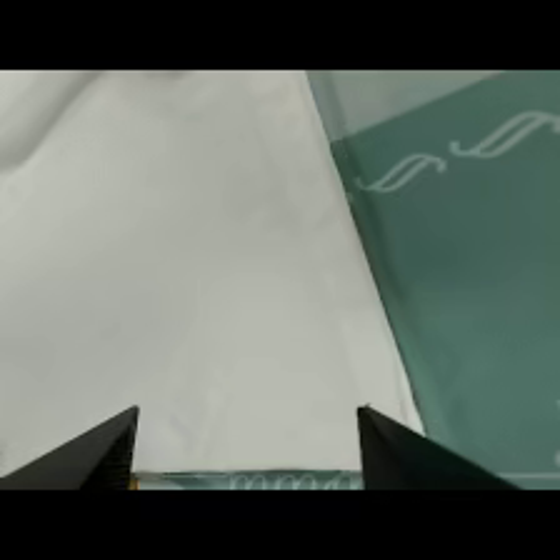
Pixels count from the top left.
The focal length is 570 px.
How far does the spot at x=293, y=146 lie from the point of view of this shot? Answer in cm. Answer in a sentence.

Its depth is about 22.8 cm.

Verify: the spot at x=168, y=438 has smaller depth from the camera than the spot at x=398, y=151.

no

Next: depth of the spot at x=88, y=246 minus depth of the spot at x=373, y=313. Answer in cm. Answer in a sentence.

The spot at x=88, y=246 is 9.7 cm farther back.

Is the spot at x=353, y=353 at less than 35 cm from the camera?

yes

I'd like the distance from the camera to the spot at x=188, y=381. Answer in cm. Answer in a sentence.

I'd say 31.1 cm.

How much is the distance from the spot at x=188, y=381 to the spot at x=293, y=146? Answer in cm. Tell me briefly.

About 14.2 cm apart.

